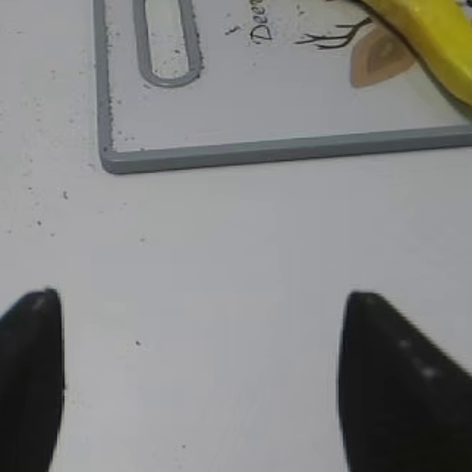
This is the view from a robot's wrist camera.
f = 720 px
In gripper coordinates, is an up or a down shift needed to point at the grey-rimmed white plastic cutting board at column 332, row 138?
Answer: In the end effector's frame, pointing straight at the grey-rimmed white plastic cutting board at column 332, row 138 requires the gripper to move down.
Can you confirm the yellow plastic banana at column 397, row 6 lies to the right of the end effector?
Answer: yes
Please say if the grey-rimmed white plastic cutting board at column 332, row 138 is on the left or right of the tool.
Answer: The lateral correction needed for the grey-rimmed white plastic cutting board at column 332, row 138 is to the right.
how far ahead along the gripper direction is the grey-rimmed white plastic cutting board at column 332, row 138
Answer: Along the tool axis, the grey-rimmed white plastic cutting board at column 332, row 138 sits beyond the tool tip by 0.304 m.
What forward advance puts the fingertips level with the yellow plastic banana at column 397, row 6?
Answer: The approach-axis offset between the TCP and the yellow plastic banana at column 397, row 6 is 0.366 m.
